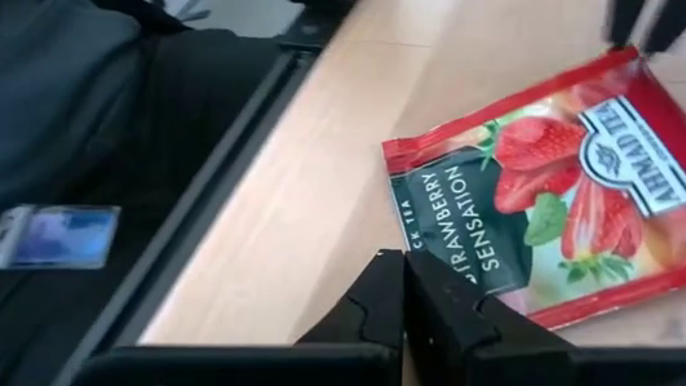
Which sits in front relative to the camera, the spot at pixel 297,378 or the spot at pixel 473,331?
The spot at pixel 297,378

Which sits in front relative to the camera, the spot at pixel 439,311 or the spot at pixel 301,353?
The spot at pixel 301,353

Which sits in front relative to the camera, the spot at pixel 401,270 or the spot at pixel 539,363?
The spot at pixel 539,363

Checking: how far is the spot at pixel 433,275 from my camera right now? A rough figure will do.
9 cm

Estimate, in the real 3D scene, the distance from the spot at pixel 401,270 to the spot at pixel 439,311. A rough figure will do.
2 cm

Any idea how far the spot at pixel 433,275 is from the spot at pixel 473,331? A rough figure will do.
2 cm

